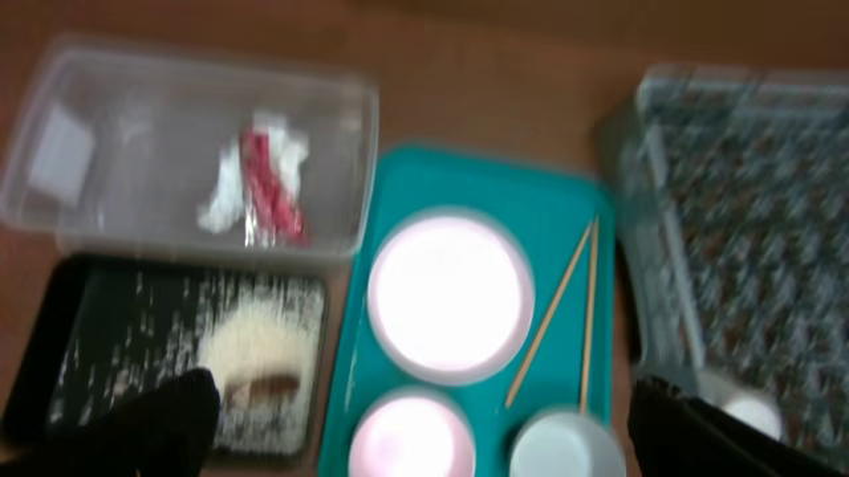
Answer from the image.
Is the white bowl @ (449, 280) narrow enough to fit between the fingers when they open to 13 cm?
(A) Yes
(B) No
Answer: B
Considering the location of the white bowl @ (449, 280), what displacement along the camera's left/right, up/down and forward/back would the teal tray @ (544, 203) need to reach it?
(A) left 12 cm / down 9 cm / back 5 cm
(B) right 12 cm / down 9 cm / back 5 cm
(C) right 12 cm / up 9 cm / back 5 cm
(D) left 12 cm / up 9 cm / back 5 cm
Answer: A
